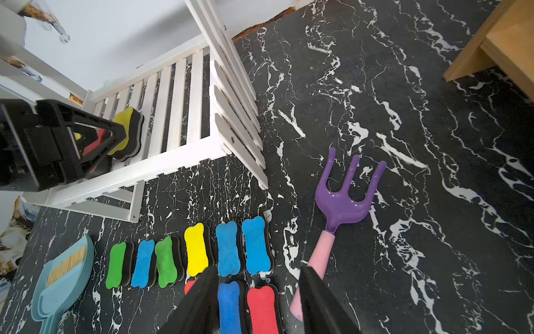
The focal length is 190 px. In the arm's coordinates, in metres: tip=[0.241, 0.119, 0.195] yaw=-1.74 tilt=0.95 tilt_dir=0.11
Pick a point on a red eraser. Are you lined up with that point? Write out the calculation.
Red eraser: pixel (262, 298)
Where the gripper would land if it went straight down: (309, 268)
Gap right in the image ≈ -0.060 m
Gap up in the image ≈ -0.033 m
Image right, in the arm's axes = (cos(yaw), sin(yaw)) = (cos(-1.74), sin(-1.74)) = (-0.168, -0.986)
Image up, in the arm's axes = (-sin(yaw), cos(yaw)) = (0.986, -0.168)
Move = gap right × image right + gap up × image up = -0.060 × (-0.168, -0.986) + (-0.033) × (0.986, -0.168) = (-0.022, 0.065) m
New position = tip + move = (0.241, 0.119) + (-0.022, 0.065) = (0.219, 0.184) m
Length of the move = √((-0.022)² + 0.065²) = 0.069 m
Lined up (within 0.02 m)? 0.069 ≥ 0.02, so no
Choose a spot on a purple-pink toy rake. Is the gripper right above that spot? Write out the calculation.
Purple-pink toy rake: pixel (342, 210)
Where the gripper would land if it went straight down: (309, 268)
Gap right in the image ≈ 0.052 m
Gap up in the image ≈ 0.067 m
Image right, in the arm's axes = (cos(yaw), sin(yaw)) = (cos(-1.74), sin(-1.74)) = (-0.168, -0.986)
Image up, in the arm's axes = (-sin(yaw), cos(yaw)) = (0.986, -0.168)
Move = gap right × image right + gap up × image up = 0.052 × (-0.168, -0.986) + 0.067 × (0.986, -0.168) = (0.057, -0.063) m
New position = tip + move = (0.241, 0.119) + (0.057, -0.063) = (0.298, 0.056) m
Length of the move = √(0.057² + (-0.063)²) = 0.085 m
Lined up (within 0.02 m)? 0.085 ≥ 0.02, so no
